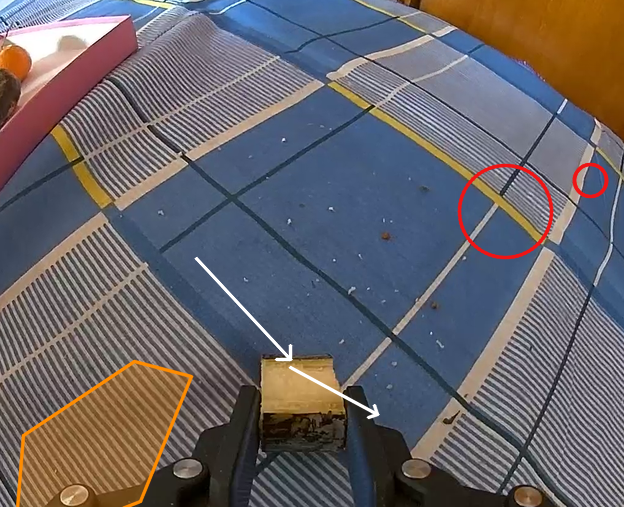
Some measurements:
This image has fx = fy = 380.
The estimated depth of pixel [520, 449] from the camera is 12.5cm.
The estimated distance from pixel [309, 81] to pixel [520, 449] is 23.7cm.
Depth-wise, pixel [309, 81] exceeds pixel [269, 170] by 4.3cm.
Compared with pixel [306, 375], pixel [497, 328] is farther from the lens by 3.9cm.
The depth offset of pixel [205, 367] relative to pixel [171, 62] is -9.3cm.
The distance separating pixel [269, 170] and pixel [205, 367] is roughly 10.3cm.
